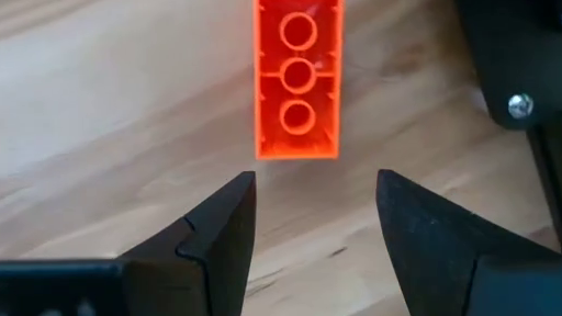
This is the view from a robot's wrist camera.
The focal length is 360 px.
1. fingertips—the single red block at (298, 72) distance (centimeters)?
5 cm in a straight line.
